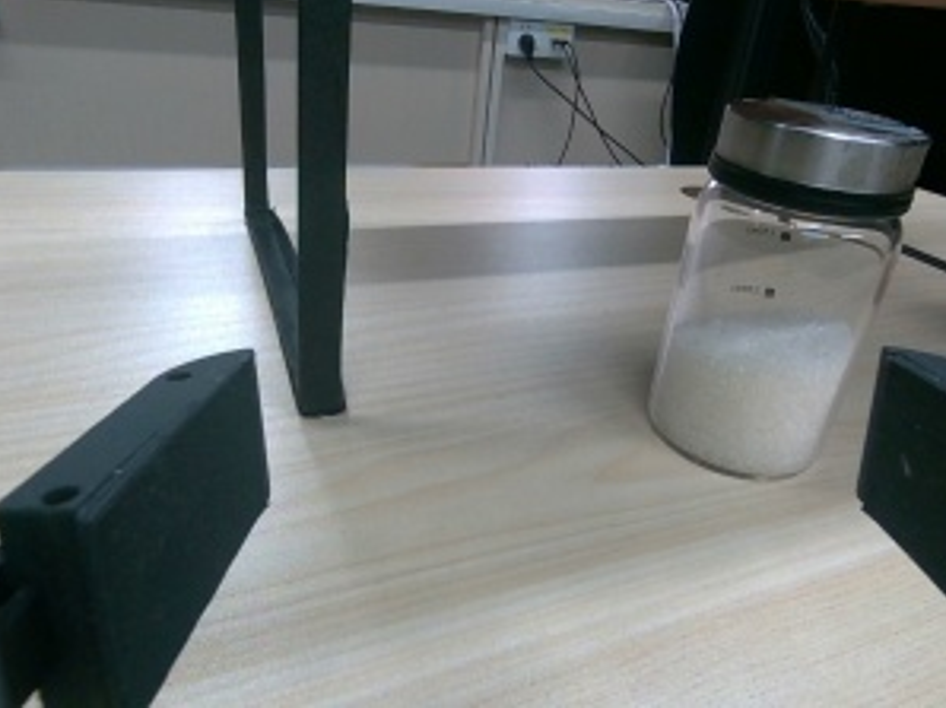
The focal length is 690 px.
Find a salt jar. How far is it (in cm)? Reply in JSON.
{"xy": [814, 163], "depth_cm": 19.2}
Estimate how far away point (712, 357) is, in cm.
22.9
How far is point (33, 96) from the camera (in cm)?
128.5
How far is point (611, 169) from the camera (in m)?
0.675
